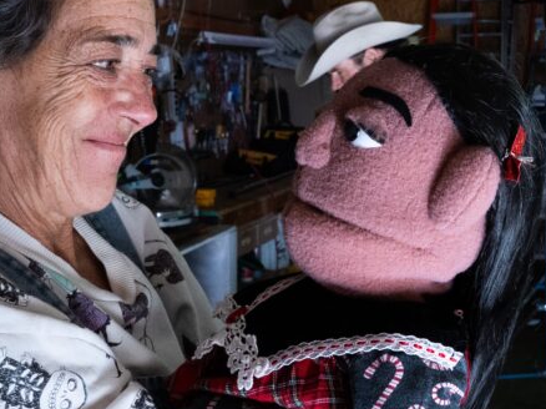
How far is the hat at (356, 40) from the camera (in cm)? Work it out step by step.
Edges: (301, 87), (396, 20)
Actual span ≈ 32.3 cm
Apparent span = √((396 - 301)² + (87 - 20)²) = 116 px
Focal length ≈ 850 px
Distance = focal length × actual span / apparent span = 850 × 32.3 / 116 = 236.7 cm
